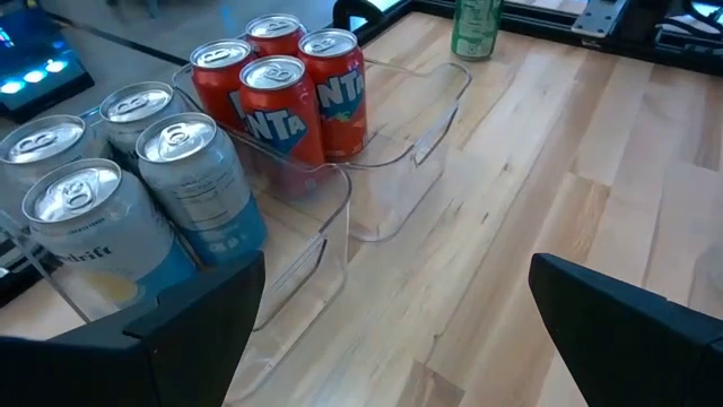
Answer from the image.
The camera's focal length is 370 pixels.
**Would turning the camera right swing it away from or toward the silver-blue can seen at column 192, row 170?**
away from

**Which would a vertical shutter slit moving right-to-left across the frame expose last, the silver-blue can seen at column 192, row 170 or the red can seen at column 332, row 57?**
the silver-blue can

